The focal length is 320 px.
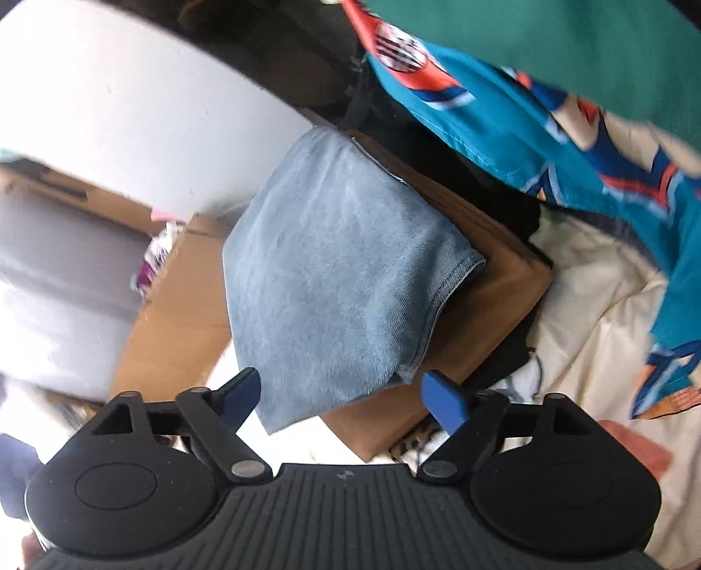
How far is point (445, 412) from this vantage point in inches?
3.70

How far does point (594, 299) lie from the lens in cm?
21.8

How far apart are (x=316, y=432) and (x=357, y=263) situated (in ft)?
0.818

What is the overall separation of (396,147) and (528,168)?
0.207m

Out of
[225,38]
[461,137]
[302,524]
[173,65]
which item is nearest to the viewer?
[302,524]

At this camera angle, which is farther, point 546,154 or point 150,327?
point 150,327

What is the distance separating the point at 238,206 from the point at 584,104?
1.462ft

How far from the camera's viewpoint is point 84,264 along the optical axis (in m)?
0.565

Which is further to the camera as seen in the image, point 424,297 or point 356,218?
point 356,218

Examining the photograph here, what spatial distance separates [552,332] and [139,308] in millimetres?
757

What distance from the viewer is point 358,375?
0.759 feet

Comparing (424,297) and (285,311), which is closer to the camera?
(424,297)

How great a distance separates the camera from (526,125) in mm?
162

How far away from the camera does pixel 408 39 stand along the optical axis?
0.174 metres

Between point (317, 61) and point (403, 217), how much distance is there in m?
0.486

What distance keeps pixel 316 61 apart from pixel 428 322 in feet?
1.861

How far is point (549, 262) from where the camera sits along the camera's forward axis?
252 millimetres

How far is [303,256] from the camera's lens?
307 mm

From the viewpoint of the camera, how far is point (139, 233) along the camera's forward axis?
2.410ft

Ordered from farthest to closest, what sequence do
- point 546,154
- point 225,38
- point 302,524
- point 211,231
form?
point 225,38, point 211,231, point 546,154, point 302,524

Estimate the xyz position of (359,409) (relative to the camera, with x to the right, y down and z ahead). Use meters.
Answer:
(0.011, 0.103, 0.291)

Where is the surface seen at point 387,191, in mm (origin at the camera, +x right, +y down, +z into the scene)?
(33, -87, 260)

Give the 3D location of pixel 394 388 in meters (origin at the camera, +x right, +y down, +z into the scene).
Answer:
(0.040, 0.077, 0.268)
